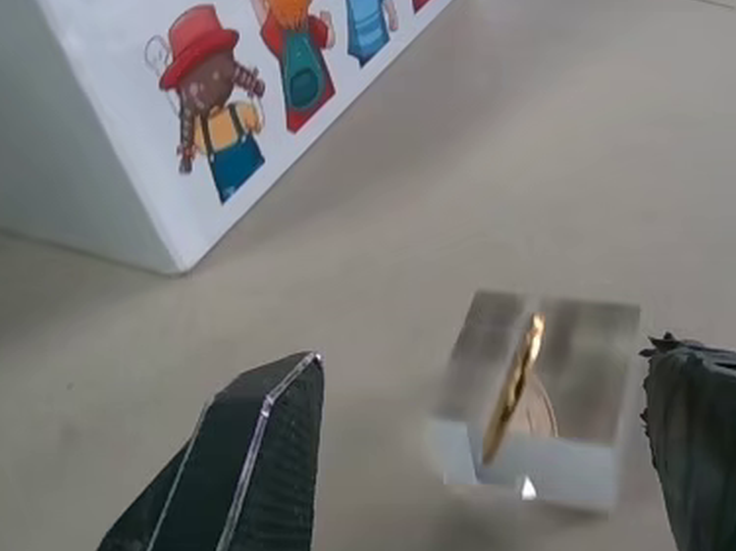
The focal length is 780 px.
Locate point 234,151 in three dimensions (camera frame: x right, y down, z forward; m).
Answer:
(-0.033, -0.030, 0.191)

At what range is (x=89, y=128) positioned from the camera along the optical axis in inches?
6.48

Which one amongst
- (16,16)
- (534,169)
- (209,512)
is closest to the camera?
(209,512)

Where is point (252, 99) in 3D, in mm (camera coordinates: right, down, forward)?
(-29, -43, 193)

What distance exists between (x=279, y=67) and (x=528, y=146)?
66 millimetres

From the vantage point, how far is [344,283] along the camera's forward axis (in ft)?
0.562

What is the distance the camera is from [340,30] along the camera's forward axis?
217mm

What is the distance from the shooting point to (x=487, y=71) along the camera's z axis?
0.228m

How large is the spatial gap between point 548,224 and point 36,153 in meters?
0.118

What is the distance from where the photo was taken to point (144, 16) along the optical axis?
0.162 m

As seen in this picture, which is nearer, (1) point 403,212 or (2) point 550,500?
(2) point 550,500

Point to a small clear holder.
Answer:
[546,428]

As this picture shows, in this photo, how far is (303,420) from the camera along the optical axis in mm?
96

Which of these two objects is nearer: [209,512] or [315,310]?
[209,512]

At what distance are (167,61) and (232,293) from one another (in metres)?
0.051

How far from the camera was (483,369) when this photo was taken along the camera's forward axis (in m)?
0.128

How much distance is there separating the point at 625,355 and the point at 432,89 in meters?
0.127

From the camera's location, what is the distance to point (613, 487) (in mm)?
115
